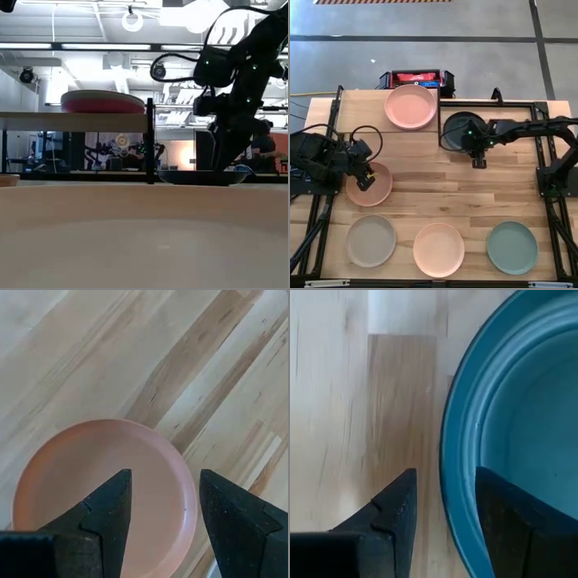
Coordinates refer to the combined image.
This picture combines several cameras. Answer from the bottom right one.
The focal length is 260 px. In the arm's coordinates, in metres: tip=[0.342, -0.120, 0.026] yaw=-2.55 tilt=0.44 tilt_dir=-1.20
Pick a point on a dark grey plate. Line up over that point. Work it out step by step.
Dark grey plate: at (562, 410)
Spot straight below the gripper: (437, 473)
Error right in the picture: about 0.072 m
Error up in the picture: about 0.035 m
Picture right, in the arm's axes = (cos(yaw), sin(yaw)) = (cos(-2.55), sin(-2.55)) = (-0.830, -0.558)
Picture up, in the arm's axes = (-sin(yaw), cos(yaw)) = (0.558, -0.830)
Move = error right * picture right + error up * picture up = 0.072 * (-0.830, -0.558) + 0.035 * (0.558, -0.830) = (-0.040, -0.069) m
New position = tip + move = (0.342, -0.120) + (-0.040, -0.069) = (0.302, -0.189) m
Distance to move = sqrt((-0.040)^2 + (-0.069)^2) = 0.080 m
Already lined up (within 0.02 m)? 0.080 >= 0.02, so no
